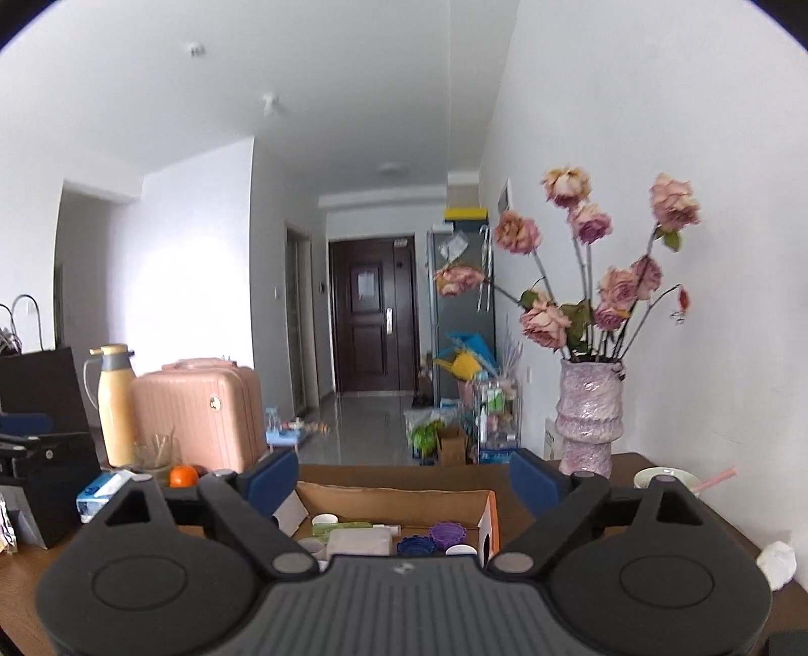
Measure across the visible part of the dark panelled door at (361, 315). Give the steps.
Physical size ≈ 115.0 cm
Edge pixels: (331, 317), (417, 314)
Size in the image = √((417 − 331)² + (317 − 314)²) = 86 px
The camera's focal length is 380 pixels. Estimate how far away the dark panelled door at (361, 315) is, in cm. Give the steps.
Depth = focal length × physical size / size in the image = 380 × 115.0 / 86 = 508.1 cm
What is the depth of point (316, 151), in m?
3.067
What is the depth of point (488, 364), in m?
2.565
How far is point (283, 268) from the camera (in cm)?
349.0
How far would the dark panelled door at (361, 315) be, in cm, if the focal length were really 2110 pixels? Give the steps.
Depth = focal length × physical size / size in the image = 2110 × 115.0 / 86 = 2821.5 cm
